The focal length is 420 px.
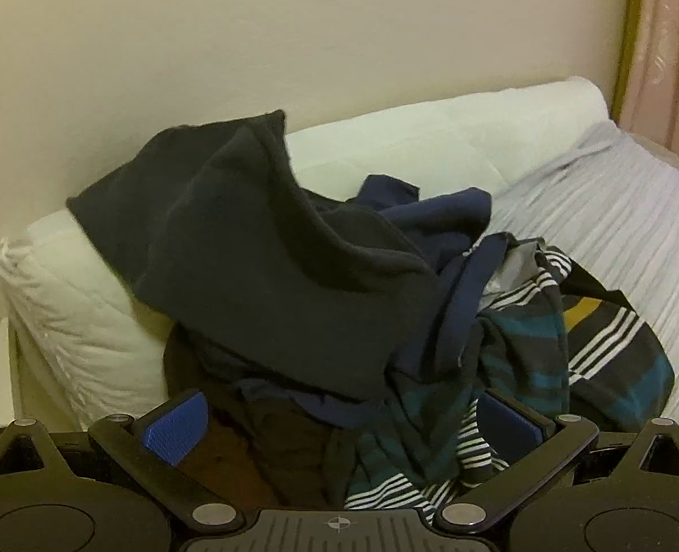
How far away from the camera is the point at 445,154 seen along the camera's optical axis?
60.1 cm

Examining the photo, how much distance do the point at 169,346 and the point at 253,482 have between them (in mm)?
171

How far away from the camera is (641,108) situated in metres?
1.044

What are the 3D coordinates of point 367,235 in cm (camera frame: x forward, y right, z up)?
(42.9, 2.8, 4.1)

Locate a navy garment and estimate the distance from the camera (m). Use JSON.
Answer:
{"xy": [431, 215], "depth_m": 0.475}

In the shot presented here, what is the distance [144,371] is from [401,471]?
0.304 m

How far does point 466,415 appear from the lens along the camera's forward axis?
1.072 feet

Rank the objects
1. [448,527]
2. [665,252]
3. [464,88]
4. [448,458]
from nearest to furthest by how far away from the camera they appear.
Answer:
[448,527]
[448,458]
[665,252]
[464,88]

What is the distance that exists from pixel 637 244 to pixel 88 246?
70.1 cm

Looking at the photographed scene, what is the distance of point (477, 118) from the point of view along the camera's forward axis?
2.061 ft

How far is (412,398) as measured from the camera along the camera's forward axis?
38.0 cm

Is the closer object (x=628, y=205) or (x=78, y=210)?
(x=78, y=210)

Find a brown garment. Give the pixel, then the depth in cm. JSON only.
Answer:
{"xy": [237, 460], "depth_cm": 41.2}

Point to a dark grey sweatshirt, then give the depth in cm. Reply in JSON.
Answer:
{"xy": [277, 260], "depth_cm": 38.5}

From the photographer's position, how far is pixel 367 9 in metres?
0.569

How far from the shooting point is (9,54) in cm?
34.0

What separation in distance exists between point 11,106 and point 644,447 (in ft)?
2.002

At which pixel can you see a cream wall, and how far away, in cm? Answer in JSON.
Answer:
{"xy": [283, 10], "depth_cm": 50.7}

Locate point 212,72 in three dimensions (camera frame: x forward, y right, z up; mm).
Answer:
(508, -170, 275)

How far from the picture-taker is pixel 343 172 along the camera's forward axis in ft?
1.775

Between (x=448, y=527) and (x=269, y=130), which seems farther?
(x=269, y=130)

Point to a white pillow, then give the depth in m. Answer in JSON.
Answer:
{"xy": [73, 306], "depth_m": 0.398}

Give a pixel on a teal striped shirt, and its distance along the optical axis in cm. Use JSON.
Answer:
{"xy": [539, 369], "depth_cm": 30.9}
